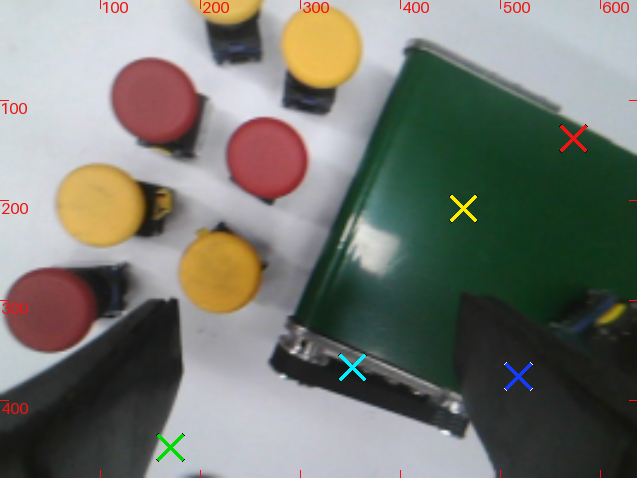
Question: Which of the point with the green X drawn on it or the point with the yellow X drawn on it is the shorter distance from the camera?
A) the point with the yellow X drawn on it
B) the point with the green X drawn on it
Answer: A)

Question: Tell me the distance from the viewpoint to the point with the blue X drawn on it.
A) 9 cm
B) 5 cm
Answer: A)

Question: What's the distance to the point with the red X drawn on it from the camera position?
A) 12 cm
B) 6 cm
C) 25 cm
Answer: C)

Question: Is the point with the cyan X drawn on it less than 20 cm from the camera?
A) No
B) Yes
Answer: A)

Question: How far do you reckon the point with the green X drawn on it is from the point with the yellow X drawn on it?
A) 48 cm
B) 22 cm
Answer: B)

